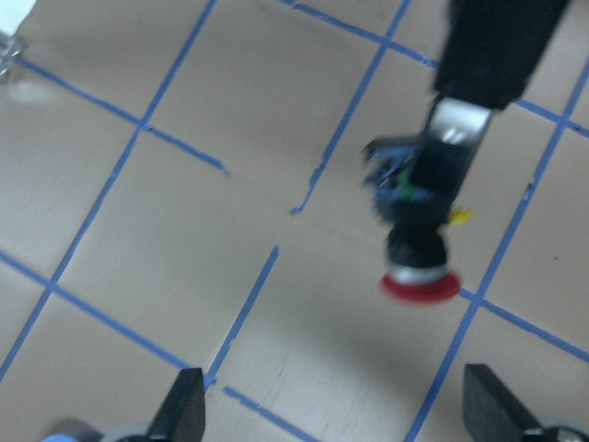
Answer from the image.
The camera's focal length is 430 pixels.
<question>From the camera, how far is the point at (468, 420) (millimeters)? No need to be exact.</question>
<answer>Depth: 141 mm.</answer>
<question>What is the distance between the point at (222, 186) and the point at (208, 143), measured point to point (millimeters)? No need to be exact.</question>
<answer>They're about 61 mm apart.</answer>
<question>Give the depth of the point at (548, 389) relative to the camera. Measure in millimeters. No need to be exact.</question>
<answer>Roughly 485 mm from the viewpoint.</answer>
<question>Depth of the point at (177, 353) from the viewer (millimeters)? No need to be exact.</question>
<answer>The camera is 527 mm from the point at (177, 353).</answer>
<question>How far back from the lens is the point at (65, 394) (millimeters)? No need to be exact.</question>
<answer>Maybe 532 mm.</answer>
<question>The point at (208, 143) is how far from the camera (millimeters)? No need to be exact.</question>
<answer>559 mm from the camera.</answer>
